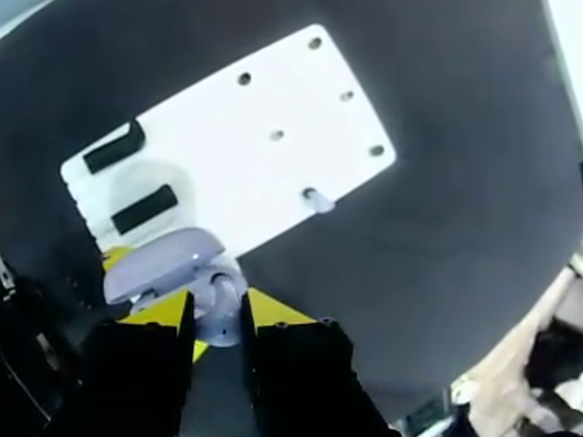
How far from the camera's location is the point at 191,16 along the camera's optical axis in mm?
266

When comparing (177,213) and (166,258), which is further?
(177,213)

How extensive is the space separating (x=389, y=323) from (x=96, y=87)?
1.301ft

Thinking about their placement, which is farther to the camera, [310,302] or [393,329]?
[393,329]

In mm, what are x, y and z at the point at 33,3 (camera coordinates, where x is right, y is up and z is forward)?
(-922, 777, 726)

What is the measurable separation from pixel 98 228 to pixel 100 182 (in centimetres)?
4.5

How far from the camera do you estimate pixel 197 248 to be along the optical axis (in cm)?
10.7

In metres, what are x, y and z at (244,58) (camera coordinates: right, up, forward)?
(-0.041, 0.151, 0.282)

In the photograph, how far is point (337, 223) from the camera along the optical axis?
320 millimetres

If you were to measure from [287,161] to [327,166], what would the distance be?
0.04 metres

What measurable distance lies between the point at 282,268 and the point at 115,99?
0.751 ft

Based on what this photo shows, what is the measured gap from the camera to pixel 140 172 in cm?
27.2

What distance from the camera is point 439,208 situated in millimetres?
343

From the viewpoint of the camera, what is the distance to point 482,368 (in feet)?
2.96

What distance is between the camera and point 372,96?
312mm

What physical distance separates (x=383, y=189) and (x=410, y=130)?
0.07 metres

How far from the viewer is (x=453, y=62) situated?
0.33 m

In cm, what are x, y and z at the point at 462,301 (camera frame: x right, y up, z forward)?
(22.1, -11.0, 37.0)

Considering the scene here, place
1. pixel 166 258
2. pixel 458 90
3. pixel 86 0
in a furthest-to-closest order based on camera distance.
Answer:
pixel 458 90 > pixel 86 0 > pixel 166 258

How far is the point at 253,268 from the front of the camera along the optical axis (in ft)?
1.01

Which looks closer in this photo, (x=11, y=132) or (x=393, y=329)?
(x=11, y=132)

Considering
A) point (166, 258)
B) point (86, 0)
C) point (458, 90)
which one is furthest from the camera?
point (458, 90)

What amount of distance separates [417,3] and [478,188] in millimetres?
229
